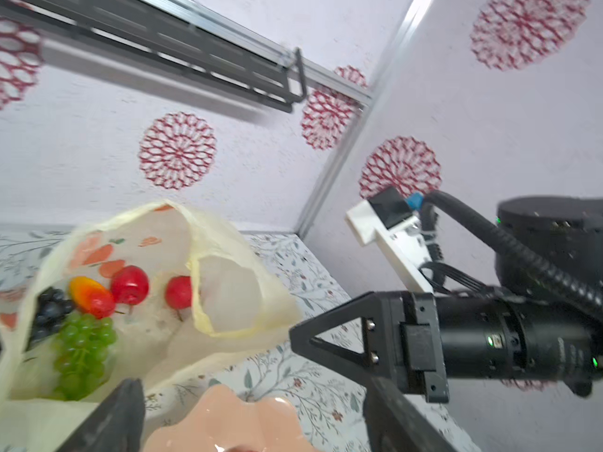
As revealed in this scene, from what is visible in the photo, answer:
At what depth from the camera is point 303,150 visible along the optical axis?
84.6 centimetres

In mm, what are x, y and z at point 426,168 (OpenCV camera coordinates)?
(284, -126, 775)

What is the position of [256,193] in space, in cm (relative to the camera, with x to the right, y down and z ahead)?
(-12.9, -8.3, 83.7)

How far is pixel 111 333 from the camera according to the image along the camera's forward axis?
0.396m

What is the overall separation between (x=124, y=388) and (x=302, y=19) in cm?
68.2

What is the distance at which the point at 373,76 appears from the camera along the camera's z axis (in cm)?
81.4

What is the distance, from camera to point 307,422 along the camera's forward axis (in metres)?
0.481

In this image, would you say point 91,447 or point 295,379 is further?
point 295,379

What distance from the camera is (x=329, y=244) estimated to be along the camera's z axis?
0.966 m

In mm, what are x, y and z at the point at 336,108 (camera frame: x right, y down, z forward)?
(84, -288, 827)

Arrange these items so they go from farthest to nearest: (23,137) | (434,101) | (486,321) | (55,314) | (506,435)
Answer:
(434,101) > (506,435) > (23,137) > (55,314) > (486,321)

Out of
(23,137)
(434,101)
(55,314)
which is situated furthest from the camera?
(434,101)

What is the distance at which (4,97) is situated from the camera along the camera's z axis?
0.411 m

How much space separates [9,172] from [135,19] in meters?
0.330

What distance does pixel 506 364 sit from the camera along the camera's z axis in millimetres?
219

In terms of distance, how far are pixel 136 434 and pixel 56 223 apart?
1.921 feet

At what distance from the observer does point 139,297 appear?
455 mm

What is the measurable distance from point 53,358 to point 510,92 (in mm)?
858

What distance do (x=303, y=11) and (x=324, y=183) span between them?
449 mm

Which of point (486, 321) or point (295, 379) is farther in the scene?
point (295, 379)

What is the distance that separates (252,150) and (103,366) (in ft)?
1.715

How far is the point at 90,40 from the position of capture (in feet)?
1.232
